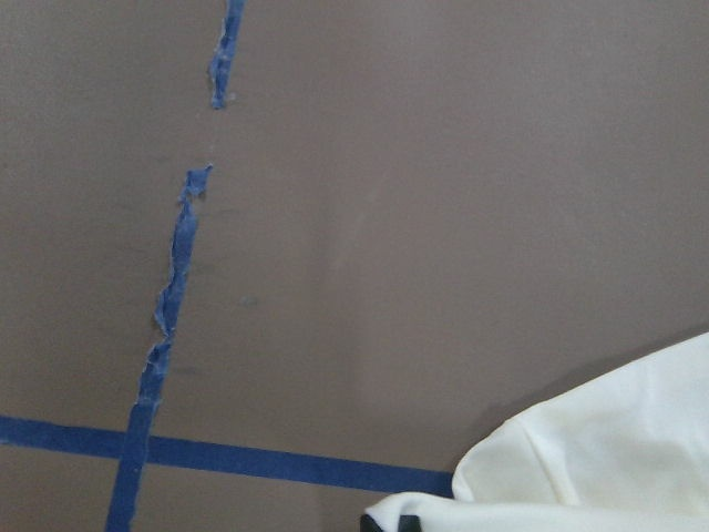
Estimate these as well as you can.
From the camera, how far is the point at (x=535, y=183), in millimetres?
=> 226 mm
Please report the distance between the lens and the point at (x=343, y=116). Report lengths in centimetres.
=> 22.9 cm
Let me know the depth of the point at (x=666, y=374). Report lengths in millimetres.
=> 204 mm
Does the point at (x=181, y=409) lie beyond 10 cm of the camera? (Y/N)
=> Y
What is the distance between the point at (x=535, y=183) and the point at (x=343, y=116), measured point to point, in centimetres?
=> 8.9 cm
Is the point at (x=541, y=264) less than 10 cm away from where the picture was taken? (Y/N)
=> N
